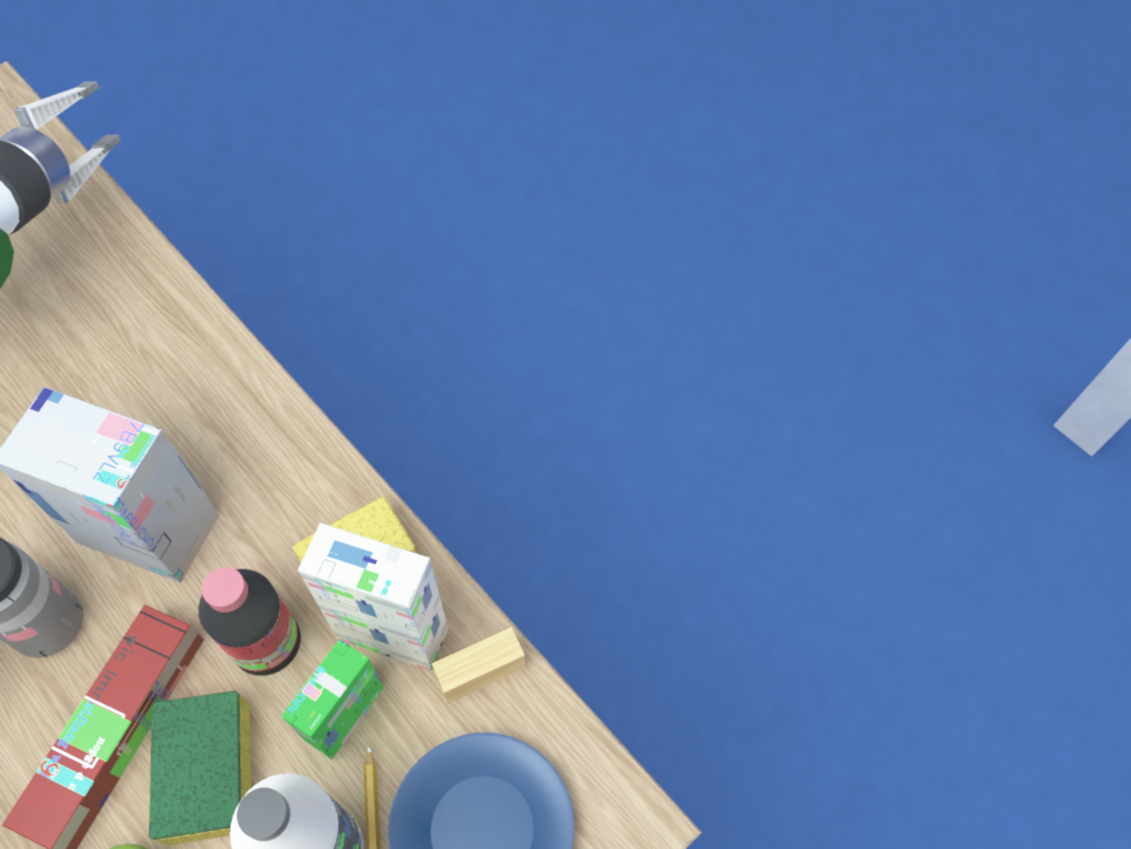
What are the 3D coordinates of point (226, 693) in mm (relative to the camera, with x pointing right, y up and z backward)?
(-266, -211, -846)

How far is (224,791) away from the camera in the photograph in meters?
0.811

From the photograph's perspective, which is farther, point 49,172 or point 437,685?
point 49,172

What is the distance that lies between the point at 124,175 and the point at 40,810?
166.1 centimetres

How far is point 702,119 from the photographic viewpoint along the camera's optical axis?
7.453ft

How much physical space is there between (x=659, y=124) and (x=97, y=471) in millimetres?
1698

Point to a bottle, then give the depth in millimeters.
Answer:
(292,817), 679 millimeters

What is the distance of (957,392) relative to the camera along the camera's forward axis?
1.968 m

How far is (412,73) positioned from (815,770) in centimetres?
161.5

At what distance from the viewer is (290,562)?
0.940 m

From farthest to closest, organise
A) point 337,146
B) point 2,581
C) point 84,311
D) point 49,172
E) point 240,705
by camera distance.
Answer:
point 337,146 > point 84,311 > point 49,172 > point 240,705 > point 2,581

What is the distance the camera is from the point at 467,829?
2.740 feet

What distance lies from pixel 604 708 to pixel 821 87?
4.649ft

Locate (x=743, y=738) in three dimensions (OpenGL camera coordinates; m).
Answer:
(0.275, -0.486, -1.671)

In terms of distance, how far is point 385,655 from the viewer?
900mm

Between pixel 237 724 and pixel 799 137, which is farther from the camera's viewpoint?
pixel 799 137

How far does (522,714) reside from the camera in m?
0.881

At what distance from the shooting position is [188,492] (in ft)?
2.917
